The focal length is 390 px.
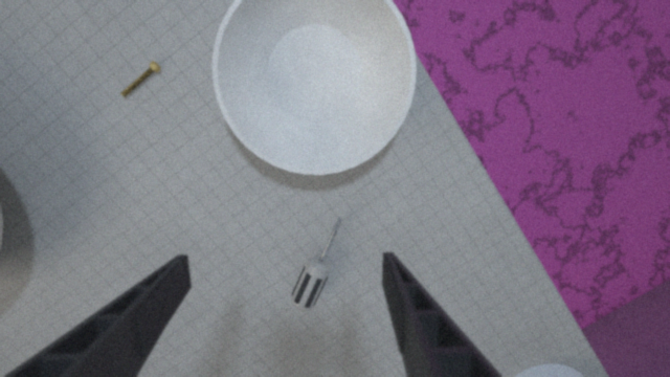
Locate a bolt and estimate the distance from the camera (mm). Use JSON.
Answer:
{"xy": [141, 78], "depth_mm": 260}

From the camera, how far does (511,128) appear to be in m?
0.98

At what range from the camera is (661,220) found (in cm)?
107.3

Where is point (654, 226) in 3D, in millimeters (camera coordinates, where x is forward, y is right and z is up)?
(1078, 875, -105)

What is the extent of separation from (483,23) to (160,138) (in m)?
0.86

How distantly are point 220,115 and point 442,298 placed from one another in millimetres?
226

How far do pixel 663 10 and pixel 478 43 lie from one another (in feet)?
1.43

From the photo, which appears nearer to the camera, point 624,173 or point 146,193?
point 146,193

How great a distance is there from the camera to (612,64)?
0.95m

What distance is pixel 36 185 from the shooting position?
0.28 m

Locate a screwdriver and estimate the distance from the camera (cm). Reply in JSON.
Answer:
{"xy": [313, 276], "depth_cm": 29.2}

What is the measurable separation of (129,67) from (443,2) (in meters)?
0.81

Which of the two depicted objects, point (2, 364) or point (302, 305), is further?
point (2, 364)

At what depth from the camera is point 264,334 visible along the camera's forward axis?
0.33 metres

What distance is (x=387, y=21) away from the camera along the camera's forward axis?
0.23 meters

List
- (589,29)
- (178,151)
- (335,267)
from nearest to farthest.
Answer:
(178,151) → (335,267) → (589,29)

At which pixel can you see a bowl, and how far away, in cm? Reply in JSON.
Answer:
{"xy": [314, 80], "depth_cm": 26.6}

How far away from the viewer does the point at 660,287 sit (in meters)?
1.12

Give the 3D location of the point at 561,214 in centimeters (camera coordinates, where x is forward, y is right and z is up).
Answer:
(105.4, 60.7, -6.9)

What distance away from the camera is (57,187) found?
0.28 meters
